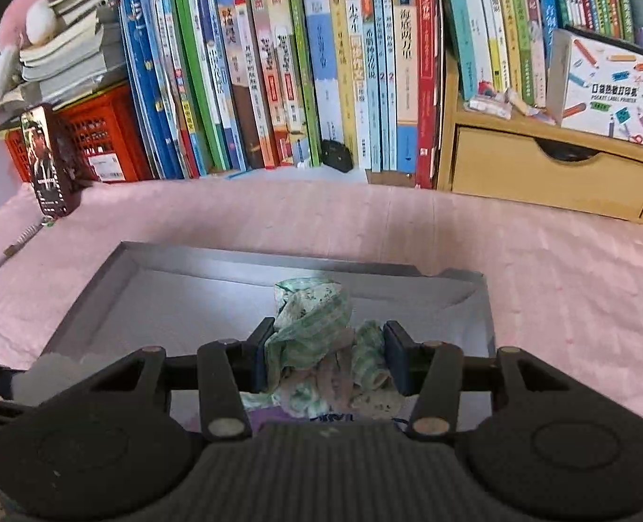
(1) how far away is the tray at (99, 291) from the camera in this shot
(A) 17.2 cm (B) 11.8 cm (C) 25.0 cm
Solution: C
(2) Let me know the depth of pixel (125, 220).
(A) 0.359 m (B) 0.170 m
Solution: A
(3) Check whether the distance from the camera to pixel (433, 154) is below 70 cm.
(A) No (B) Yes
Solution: B
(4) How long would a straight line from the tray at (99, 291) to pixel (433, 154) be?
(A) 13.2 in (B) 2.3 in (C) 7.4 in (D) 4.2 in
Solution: A
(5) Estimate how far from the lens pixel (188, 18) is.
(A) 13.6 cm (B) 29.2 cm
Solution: B
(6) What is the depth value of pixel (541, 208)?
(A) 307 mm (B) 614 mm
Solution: A
